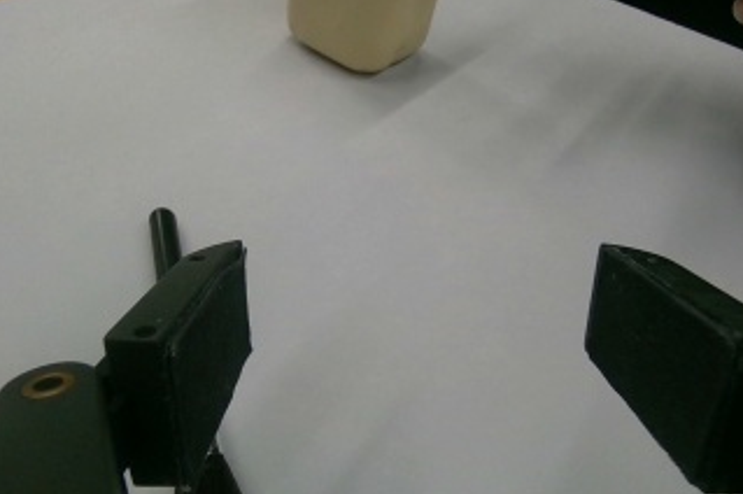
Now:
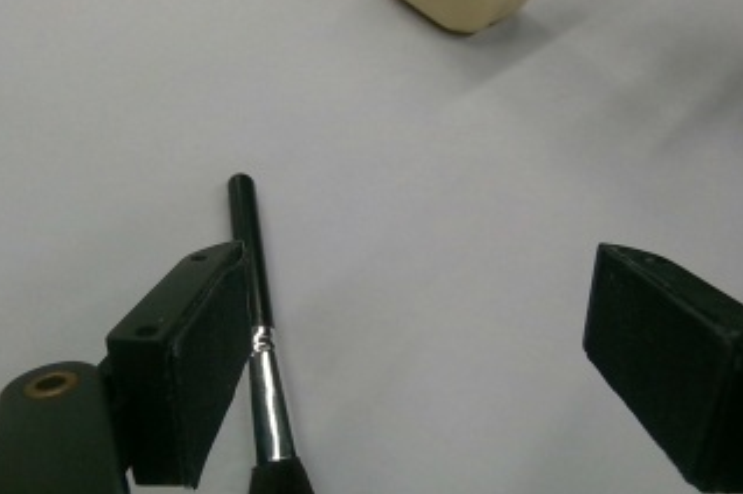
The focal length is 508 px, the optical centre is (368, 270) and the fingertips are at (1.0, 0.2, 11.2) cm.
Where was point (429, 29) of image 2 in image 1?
[337, 71]
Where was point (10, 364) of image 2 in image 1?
out of view
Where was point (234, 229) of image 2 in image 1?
[155, 258]
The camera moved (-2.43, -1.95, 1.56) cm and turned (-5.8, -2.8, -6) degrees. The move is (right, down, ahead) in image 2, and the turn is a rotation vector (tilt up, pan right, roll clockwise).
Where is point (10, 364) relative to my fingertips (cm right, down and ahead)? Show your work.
Same point in image 1: out of view, so can't triangulate
Depth ≈ 16.7 cm
Right of the camera = (x − centre x) × depth ÷ focal length = (10 − 368) × 16.7 ÷ 508 = -11.8 cm
Down from the camera = (y − centre y) × depth ÷ focal length = (364 − 270) × 16.7 ÷ 508 = 3.1 cm
From the fingertips = (right, down, depth) − fingertips = (-11.8, 3.1, 16.7) − (1.0, 0.2, 11.2) = (-12.8, 2.9, 5.5) cm
Between the fingers? no
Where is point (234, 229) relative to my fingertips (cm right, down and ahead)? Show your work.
Same point in image 1: (155, 258)
Lens distortion: small
Corrected for the turn = (155, 258) rotated by (5.8, 2.8, 6) degrees = (187, 186)
Parallax in x = 187 − 234 = -47 px
Pixels from centre = 187 − 368 = -181 px
Depth = (focal length × move right − pixels from centre × move ahead) ÷ parallax = (508 × (-2.43) − (-181) × 1.56) ÷ (-47) = (-1234.44 − (-282.36)) ÷ (-47) = -952.08 ÷ (-47) = 20.3 cm
Right of the camera = (x − centre x) × depth ÷ focal length = (234 − 368) × 20.3 ÷ 508 = -5.4 cm
Down from the camera = (y − centre y) × depth ÷ focal length = (229 − 270) × 20.3 ÷ 508 = -1.6 cm
From the fingertips = (right, down, depth) − fingertips = (-5.4, -1.6, 20.3) − (1.0, 0.2, 11.2) = (-6.4, -1.8, 9.1) cm
Between the fingers? no
